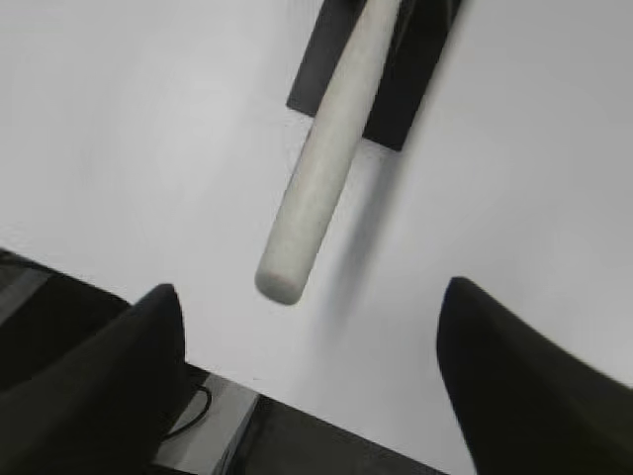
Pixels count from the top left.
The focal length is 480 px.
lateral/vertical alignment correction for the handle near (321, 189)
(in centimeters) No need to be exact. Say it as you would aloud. zero centimetres right, one centimetre up
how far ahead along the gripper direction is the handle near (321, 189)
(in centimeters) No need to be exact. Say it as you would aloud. six centimetres
